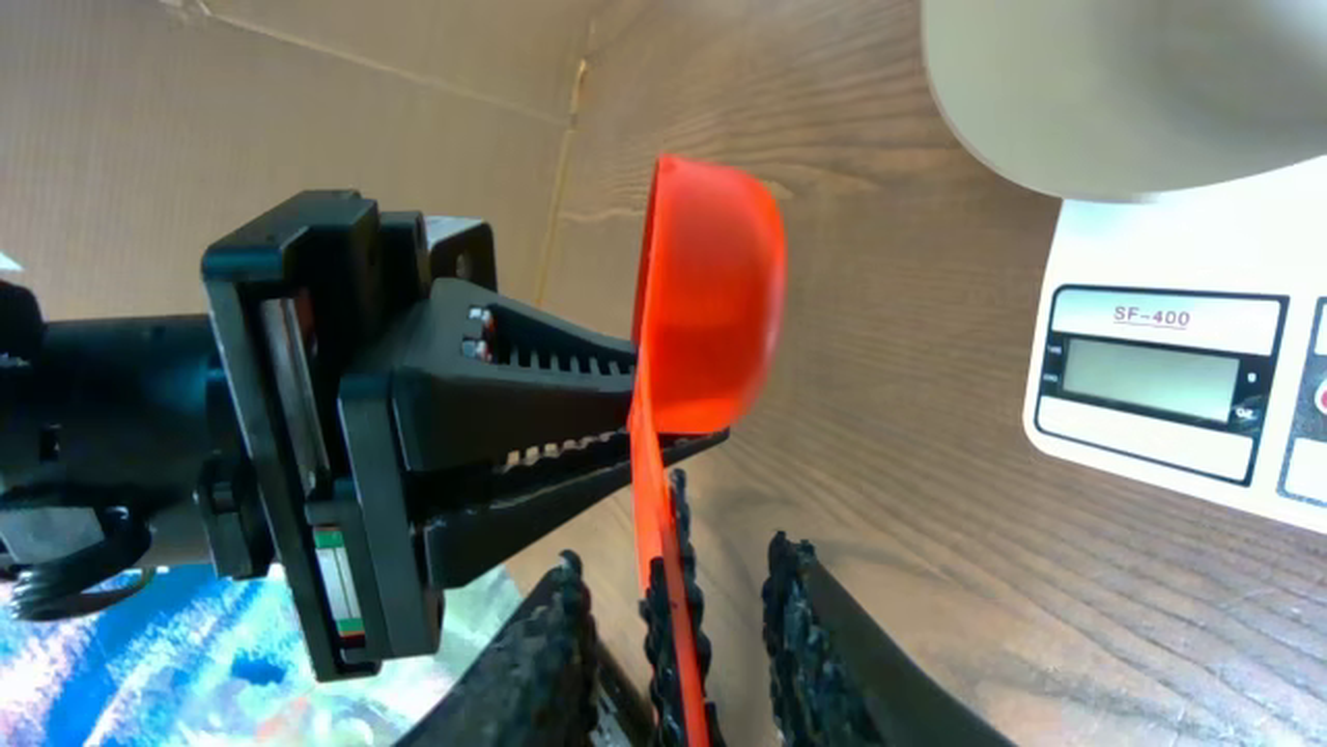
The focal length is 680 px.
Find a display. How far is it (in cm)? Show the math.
Position in the image: (1149, 376)
Edges: (1145, 405), (1155, 348)
Apparent span = √((1155 − 1145)² + (405 − 348)²) = 58 px
True span ≈ 1.9 cm
Distance from the camera = focal length × true span / apparent span = 680 × 1.9 / 58 = 22.3 cm
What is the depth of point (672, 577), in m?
0.09
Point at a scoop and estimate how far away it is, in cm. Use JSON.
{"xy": [708, 320], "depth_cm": 13.3}
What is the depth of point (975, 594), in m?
0.28
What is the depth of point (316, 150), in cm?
75.6
